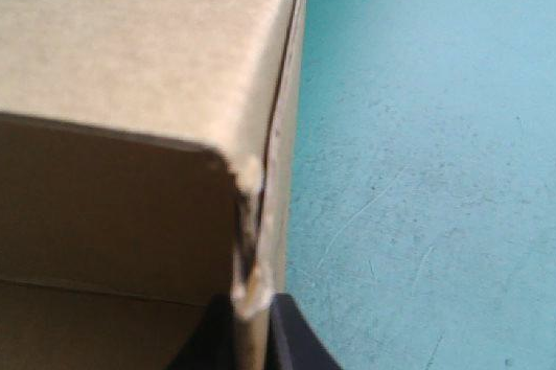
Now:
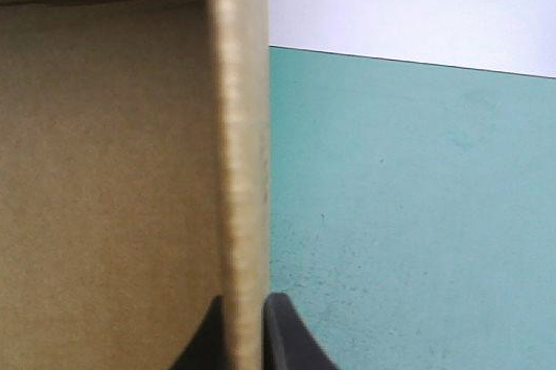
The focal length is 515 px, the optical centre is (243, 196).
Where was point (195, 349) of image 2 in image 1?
on the gripper
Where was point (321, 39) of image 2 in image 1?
out of view
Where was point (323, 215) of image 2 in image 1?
[520, 119]
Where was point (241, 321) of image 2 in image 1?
moved
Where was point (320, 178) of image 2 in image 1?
[510, 76]
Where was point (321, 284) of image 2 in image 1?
[529, 204]
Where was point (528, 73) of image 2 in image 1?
out of view
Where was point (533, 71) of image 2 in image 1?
out of view
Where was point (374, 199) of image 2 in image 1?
out of view
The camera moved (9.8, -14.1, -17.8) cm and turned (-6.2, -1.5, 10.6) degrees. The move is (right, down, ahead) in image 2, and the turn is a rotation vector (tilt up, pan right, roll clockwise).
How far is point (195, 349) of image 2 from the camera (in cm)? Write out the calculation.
Match in image 1: it moves with the camera, so can't triangulate
Estimated depth ≈ 9.2 cm
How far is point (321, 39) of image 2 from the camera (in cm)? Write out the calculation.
Match in image 1: out of view, so can't triangulate
Estimated depth ≈ 62.6 cm
